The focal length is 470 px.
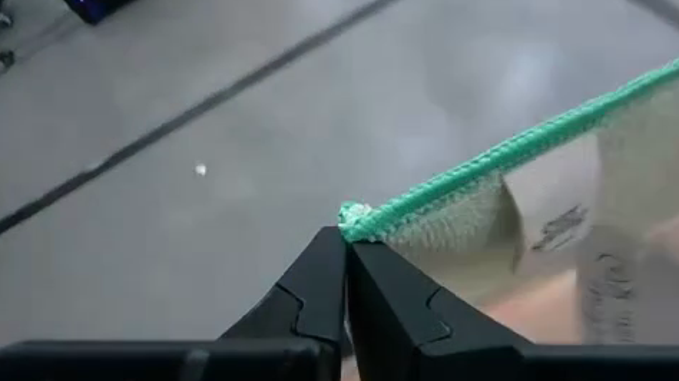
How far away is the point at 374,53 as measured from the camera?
1.794 meters

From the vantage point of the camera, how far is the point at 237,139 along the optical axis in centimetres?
176.9

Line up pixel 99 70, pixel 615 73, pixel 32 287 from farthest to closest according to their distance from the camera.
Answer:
pixel 99 70, pixel 32 287, pixel 615 73

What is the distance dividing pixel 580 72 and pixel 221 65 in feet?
4.550

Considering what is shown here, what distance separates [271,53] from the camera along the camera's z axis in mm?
1940

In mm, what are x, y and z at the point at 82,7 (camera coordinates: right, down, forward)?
(-1401, -994, 2387)

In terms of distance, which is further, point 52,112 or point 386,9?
point 52,112

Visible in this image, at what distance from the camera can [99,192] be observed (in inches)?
71.54

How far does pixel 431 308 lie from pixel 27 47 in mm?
3074

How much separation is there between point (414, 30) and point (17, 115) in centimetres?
195.2

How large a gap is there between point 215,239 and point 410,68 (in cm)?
93.8

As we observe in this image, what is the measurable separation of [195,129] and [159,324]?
0.770 metres

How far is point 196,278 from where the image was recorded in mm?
1542

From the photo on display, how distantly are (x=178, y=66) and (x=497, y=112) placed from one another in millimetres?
1388

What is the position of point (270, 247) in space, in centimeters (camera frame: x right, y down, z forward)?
(-23.2, 18.6, 153.2)

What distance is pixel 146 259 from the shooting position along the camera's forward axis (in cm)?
162.1

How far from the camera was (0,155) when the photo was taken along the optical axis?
6.829 feet

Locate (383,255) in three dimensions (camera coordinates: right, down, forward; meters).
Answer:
(0.008, 0.012, 0.088)

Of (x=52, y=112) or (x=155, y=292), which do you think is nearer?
(x=155, y=292)

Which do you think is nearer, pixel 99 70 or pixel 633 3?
pixel 633 3

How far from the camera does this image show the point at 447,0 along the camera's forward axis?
1825mm

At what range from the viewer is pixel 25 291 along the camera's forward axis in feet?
5.522

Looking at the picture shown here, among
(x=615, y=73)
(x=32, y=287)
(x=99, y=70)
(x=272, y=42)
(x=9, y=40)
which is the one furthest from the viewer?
(x=9, y=40)
